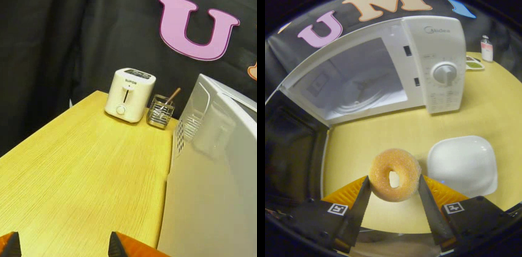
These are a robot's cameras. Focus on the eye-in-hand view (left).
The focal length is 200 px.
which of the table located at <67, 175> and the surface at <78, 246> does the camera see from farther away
table located at <67, 175>

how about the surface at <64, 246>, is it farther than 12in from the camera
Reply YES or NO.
NO

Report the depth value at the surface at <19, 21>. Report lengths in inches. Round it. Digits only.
16

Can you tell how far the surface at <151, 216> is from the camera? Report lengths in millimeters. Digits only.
337

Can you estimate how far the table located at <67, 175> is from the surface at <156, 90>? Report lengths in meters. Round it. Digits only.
0.62

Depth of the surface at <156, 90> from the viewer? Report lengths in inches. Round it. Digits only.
33

